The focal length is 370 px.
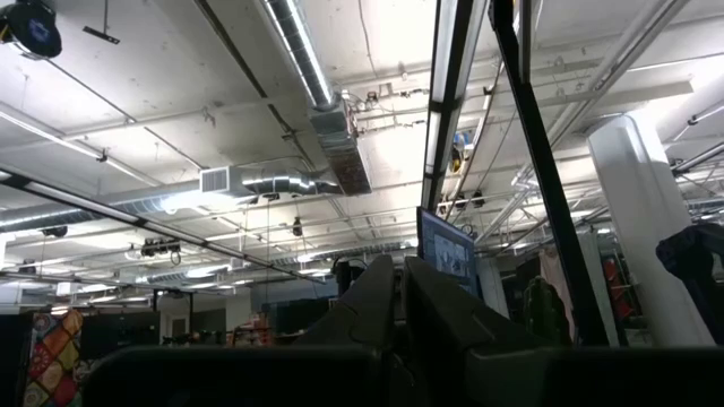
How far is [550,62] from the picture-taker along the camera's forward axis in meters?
2.654

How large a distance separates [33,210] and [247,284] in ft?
7.950

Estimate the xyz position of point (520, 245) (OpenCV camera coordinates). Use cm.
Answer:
(209.8, 52.4, 492.4)

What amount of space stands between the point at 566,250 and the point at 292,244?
4700mm

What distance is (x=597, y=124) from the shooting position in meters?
3.417

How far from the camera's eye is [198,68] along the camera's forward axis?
8.270ft

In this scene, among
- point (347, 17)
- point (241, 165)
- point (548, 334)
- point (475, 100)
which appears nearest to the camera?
point (548, 334)

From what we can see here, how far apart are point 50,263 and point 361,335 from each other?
6077 mm

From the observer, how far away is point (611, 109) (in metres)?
3.222

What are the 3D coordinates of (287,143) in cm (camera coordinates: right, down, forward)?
(-72.7, -60.2, 345.1)

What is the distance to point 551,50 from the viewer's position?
2.546 metres

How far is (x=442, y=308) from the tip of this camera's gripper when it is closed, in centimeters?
3.8

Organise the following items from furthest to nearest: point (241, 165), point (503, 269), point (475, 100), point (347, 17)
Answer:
point (503, 269) > point (241, 165) > point (475, 100) > point (347, 17)

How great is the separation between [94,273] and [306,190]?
125.26 inches

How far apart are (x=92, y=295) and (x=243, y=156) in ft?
10.072

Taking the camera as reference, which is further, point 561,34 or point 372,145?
point 372,145

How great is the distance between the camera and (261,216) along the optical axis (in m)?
4.824

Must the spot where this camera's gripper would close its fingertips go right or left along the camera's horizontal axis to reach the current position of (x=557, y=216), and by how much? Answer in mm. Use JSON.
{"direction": "right", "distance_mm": 379}

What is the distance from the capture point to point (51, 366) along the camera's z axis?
11.977 feet

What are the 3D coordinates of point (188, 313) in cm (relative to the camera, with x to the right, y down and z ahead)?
(-222.8, 134.6, 459.2)

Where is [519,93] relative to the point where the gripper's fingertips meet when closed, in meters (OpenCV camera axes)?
(0.345, -0.281, 0.729)

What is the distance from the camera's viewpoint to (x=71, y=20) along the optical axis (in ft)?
6.763

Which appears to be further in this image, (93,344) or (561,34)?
(93,344)

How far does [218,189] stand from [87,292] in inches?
111.10

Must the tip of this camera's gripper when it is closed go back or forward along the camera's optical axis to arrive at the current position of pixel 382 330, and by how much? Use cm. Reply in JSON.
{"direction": "back", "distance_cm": 4.7}

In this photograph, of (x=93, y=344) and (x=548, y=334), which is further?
(x=93, y=344)

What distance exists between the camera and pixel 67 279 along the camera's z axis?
456.1 cm
